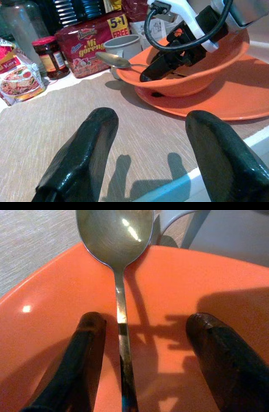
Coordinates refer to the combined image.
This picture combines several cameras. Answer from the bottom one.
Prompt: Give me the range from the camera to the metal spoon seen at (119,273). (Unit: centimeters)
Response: About 9.5 centimeters from the camera.

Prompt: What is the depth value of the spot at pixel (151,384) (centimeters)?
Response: I'd estimate 10.1 centimeters.

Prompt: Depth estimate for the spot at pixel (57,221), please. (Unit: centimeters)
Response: Looks like 19.3 centimeters.

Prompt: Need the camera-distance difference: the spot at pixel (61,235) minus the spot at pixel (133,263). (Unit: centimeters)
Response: Approximately 8.6 centimeters.

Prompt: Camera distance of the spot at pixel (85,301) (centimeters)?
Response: Maybe 9.7 centimeters.

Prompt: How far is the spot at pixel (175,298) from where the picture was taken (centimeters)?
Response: I'd say 9.8 centimeters.

